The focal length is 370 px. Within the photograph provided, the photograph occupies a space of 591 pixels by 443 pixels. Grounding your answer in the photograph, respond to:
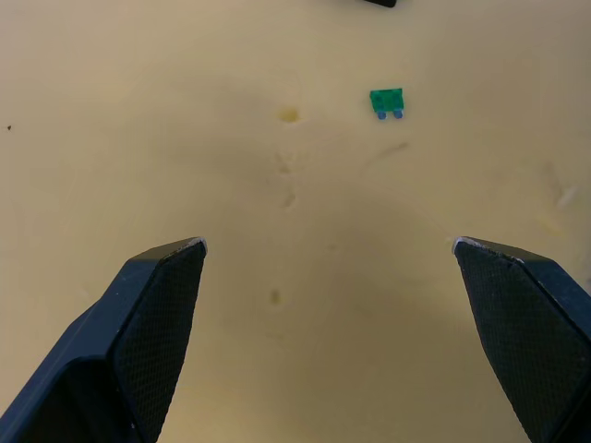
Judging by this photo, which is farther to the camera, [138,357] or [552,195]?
[552,195]

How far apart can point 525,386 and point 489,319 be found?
1.6cm

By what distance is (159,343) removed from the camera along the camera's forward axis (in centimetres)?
7.1

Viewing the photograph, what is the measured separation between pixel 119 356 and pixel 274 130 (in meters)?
0.17

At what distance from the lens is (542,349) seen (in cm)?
6.7

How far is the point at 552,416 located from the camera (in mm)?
64

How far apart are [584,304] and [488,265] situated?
2.3 centimetres

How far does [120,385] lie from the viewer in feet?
0.19

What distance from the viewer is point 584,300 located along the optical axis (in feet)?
0.21

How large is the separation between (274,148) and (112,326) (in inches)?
6.36

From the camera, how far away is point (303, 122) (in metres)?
0.21

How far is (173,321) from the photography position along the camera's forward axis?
0.257 feet

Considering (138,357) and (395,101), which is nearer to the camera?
(138,357)

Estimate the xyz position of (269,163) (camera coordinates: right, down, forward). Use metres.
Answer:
(-0.015, -0.031, 0.204)

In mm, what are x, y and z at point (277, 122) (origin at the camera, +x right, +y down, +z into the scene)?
(-11, -58, 215)

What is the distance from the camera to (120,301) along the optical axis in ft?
0.21

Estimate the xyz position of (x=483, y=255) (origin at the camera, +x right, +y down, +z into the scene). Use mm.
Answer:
(46, 9, 89)

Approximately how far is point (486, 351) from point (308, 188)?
0.419 feet

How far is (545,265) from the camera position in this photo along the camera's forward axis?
73 mm
